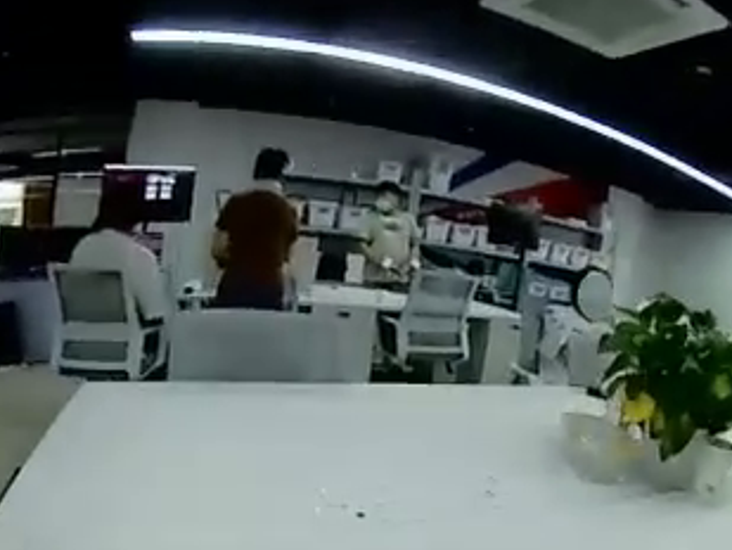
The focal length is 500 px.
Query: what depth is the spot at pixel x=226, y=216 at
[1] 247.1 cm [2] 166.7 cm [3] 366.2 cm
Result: [1]
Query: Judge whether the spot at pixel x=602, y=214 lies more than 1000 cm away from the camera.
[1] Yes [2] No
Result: [2]
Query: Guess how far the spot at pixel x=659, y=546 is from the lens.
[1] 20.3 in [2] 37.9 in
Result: [1]
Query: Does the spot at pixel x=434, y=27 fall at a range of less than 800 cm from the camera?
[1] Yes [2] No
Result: [1]
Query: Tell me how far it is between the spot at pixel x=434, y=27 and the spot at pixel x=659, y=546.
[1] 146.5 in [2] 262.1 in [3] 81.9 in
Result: [1]
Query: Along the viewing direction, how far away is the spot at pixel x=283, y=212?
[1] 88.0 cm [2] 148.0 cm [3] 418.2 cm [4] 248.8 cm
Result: [4]
